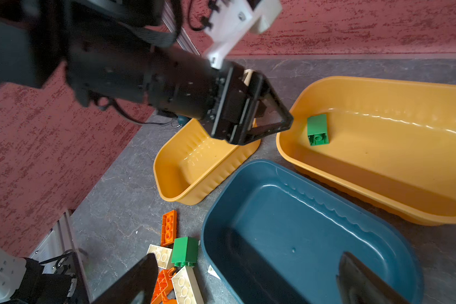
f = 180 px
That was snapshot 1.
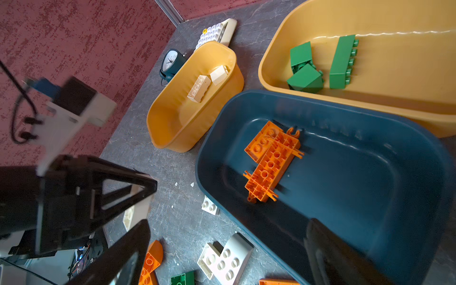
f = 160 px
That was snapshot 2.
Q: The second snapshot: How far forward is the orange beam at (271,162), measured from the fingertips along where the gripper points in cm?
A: Estimated 13.5 cm.
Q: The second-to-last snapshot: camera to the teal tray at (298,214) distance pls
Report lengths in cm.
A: 29.4 cm.
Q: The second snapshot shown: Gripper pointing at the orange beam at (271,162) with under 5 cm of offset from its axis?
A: No
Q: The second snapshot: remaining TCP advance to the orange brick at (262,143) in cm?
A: Approx. 17.5 cm.
